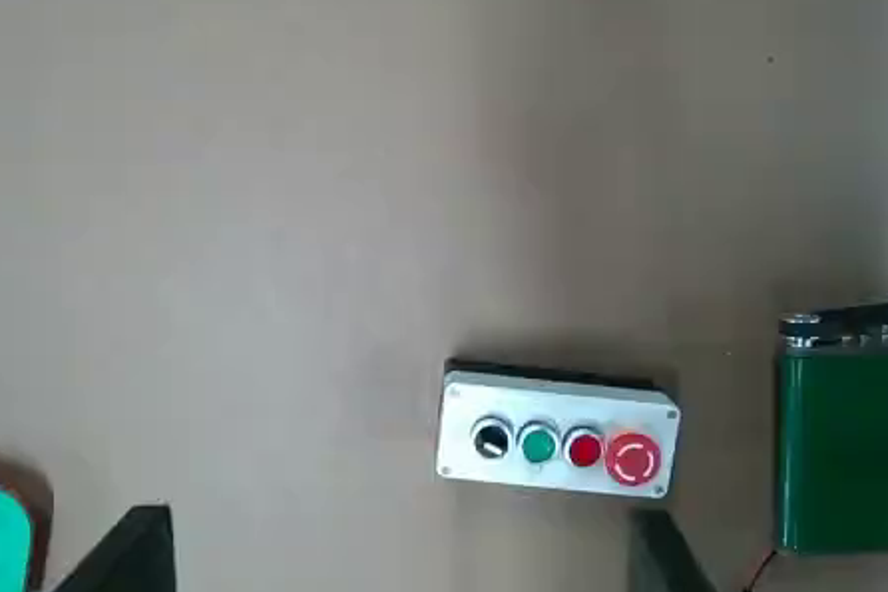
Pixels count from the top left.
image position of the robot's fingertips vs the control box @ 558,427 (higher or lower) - Lower.
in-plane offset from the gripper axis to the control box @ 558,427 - 8.1 centimetres to the right, then 11.1 centimetres down.
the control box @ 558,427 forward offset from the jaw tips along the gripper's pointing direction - 38.7 centimetres.
